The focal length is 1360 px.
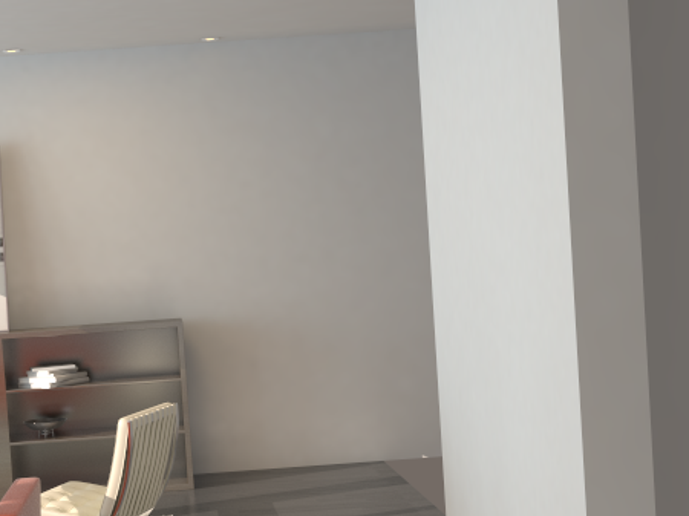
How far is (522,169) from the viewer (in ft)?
16.0

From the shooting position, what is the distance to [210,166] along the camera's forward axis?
9.93 m

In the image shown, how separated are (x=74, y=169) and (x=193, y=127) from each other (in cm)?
92

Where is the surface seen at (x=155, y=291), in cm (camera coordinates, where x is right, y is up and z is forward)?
(-138, -24, 987)

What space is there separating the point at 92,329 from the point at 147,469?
257 cm

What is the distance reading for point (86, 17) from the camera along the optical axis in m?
8.54

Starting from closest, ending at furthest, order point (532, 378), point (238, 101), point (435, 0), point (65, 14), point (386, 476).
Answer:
point (532, 378), point (435, 0), point (65, 14), point (386, 476), point (238, 101)

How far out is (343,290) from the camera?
33.0 ft

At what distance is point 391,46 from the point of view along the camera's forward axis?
10112 millimetres

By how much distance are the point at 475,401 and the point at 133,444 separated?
173cm

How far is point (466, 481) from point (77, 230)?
15.1ft

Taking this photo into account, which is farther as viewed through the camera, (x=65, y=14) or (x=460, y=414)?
(x=65, y=14)

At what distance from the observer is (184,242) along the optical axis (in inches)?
390

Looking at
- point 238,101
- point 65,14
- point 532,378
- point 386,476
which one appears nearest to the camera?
point 532,378

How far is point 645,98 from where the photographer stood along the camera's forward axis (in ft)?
18.0

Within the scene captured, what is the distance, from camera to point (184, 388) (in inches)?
363

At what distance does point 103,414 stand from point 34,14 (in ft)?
9.76

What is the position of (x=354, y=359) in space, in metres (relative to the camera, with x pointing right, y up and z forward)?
(0.07, -0.75, 10.07)

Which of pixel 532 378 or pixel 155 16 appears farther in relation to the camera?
pixel 155 16

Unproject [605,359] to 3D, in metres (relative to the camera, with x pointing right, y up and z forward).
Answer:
(0.81, -0.32, 4.38)

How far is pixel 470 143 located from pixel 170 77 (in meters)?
4.70

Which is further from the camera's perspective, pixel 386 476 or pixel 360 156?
pixel 360 156

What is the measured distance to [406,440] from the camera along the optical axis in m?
10.1
